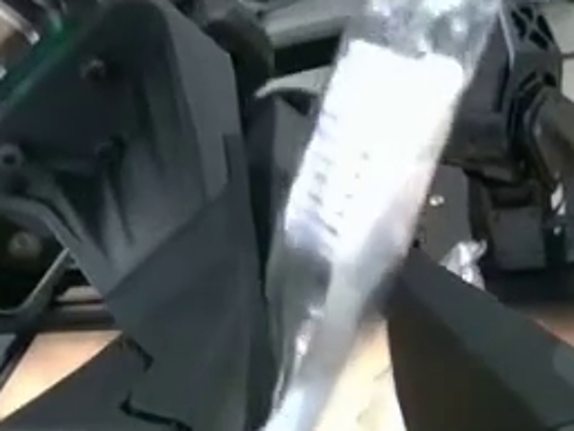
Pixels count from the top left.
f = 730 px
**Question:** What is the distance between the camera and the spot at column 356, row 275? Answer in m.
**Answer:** Roughly 0.093 metres

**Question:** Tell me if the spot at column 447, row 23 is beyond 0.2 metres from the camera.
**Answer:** No

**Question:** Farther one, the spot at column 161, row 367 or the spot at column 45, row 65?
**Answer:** The spot at column 45, row 65

